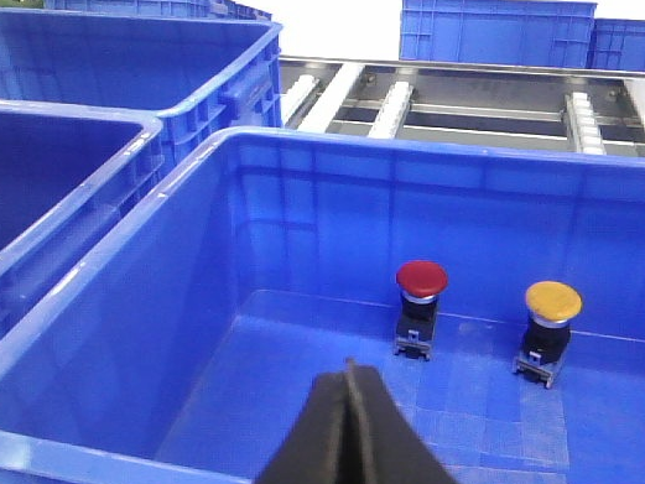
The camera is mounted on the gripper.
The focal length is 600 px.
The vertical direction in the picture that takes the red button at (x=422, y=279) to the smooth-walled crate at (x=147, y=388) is down.
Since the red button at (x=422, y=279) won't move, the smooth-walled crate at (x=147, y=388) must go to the right in the image to meet it.
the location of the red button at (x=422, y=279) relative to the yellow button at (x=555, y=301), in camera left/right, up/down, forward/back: 9cm to the left, 1cm up and 2cm forward
